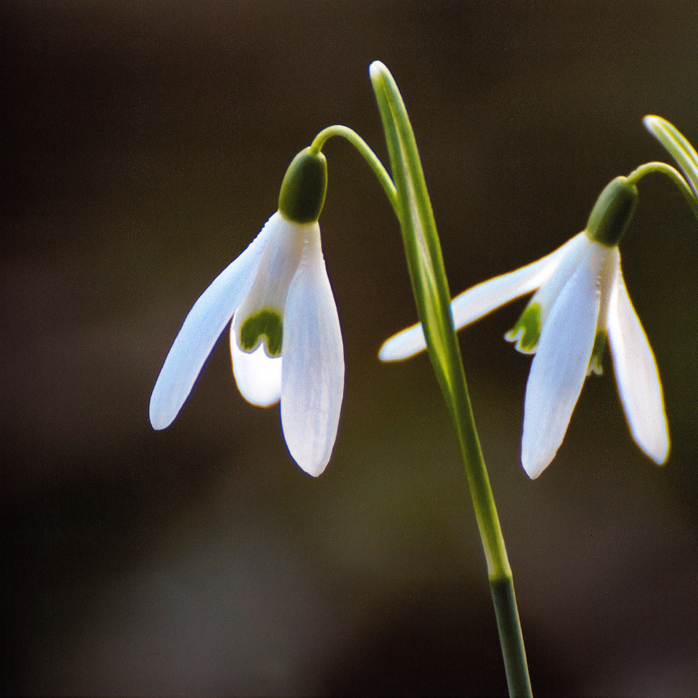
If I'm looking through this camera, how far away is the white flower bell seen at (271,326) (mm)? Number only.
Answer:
81
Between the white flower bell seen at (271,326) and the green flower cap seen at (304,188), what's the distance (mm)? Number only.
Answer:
13
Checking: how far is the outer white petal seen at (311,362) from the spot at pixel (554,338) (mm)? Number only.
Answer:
21
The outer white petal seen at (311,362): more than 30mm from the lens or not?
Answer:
yes
